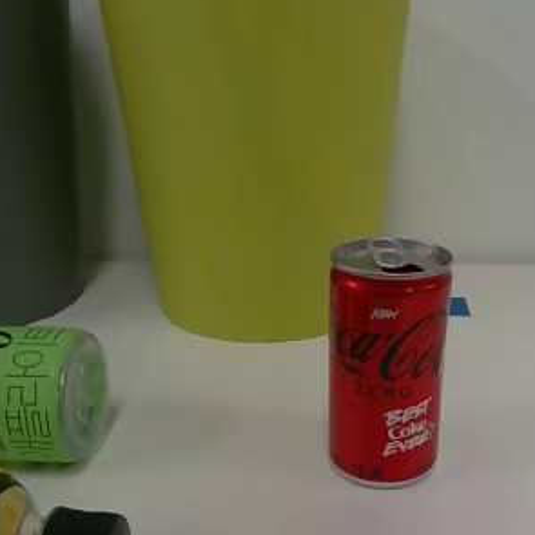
Operator: Is a rightward sweep from the image centre the one that risks meeting the green-labelled bottle seen at (2, 394)?
Robot: No
Operator: Is a left pan the correct fix for the green-labelled bottle seen at (2, 394) being off-centre?
Robot: Yes
